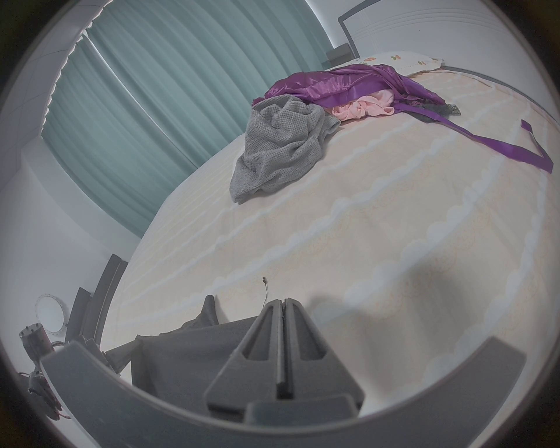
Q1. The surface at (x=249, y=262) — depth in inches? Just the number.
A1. 6.8

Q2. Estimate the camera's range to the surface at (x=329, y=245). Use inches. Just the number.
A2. 5.2

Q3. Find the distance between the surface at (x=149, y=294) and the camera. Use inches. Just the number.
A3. 10.8

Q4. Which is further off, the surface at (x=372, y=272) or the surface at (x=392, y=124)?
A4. surface at (x=392, y=124)

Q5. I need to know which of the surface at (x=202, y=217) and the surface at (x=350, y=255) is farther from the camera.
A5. surface at (x=202, y=217)

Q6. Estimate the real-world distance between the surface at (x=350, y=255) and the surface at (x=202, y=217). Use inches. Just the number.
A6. 13.3

